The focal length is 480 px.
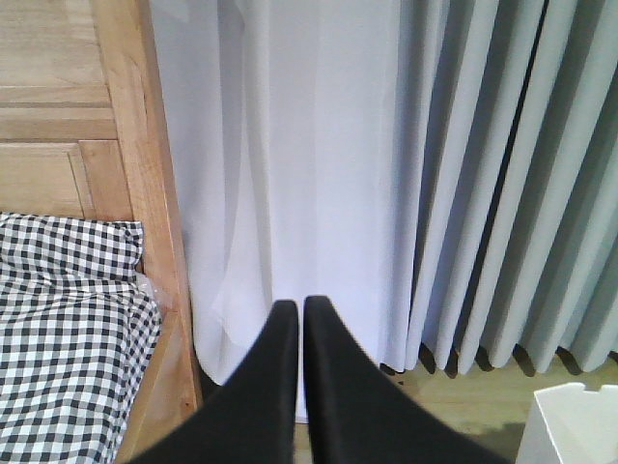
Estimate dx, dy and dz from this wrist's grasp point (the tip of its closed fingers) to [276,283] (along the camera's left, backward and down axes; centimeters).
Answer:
(4.6, -83.1, 11.4)

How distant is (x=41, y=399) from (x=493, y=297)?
1.022 metres

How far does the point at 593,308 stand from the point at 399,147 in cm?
73.9

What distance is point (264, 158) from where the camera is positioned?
84.0cm

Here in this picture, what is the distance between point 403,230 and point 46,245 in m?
0.652

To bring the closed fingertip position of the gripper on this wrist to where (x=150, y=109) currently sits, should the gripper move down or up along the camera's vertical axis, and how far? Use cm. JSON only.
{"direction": "up", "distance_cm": 18.5}

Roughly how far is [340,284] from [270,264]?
6.39 inches

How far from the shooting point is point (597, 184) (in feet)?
3.363

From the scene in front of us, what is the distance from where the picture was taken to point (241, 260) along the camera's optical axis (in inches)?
39.18

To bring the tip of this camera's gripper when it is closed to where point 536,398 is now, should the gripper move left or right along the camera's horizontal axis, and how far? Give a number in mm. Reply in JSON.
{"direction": "right", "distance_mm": 333}

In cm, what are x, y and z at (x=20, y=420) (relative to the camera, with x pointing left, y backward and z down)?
(32.6, -56.3, 24.5)

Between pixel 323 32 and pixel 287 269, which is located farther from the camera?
pixel 287 269

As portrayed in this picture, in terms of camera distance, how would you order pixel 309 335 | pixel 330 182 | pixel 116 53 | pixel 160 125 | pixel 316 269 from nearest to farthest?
pixel 309 335
pixel 116 53
pixel 160 125
pixel 330 182
pixel 316 269

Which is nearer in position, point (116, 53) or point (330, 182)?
point (116, 53)

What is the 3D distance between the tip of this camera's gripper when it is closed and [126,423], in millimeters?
657

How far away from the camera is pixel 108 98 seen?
0.725 meters

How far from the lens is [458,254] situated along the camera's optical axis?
1089 mm

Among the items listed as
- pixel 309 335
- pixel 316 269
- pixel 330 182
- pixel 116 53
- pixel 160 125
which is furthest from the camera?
pixel 316 269

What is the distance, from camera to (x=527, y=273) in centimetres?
112.4

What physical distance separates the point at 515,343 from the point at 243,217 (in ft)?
2.628

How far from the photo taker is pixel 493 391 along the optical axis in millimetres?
1224

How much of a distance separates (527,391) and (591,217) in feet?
1.637

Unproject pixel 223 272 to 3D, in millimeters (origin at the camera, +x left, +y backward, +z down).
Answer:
(161, -1012, 128)

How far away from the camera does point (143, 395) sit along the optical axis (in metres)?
0.731

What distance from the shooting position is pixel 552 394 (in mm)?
687

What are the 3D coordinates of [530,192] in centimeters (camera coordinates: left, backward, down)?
(-51.2, -107.1, -4.1)
